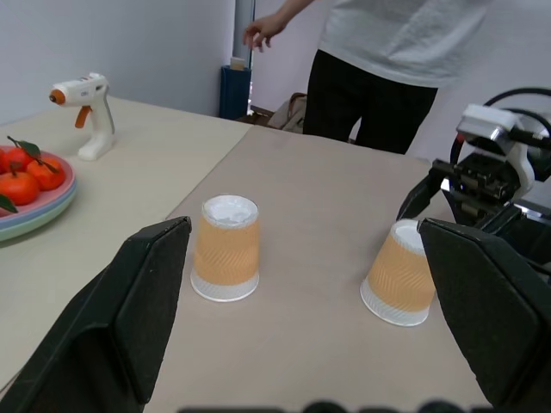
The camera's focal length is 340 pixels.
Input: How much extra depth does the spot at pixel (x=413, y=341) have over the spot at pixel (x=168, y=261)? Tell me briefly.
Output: The spot at pixel (x=413, y=341) is farther by 23.3 centimeters.
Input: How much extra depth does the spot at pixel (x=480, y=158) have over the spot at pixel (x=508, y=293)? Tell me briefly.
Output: The spot at pixel (x=480, y=158) is farther by 26.6 centimeters.
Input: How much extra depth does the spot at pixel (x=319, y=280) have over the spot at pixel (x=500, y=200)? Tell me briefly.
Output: The spot at pixel (x=319, y=280) is farther by 5.8 centimeters.
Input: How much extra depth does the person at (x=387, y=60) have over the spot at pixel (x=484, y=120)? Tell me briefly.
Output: The person at (x=387, y=60) is farther by 50.8 centimeters.
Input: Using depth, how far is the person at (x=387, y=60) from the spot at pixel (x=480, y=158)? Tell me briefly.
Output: Straight line: 56.3 centimeters.
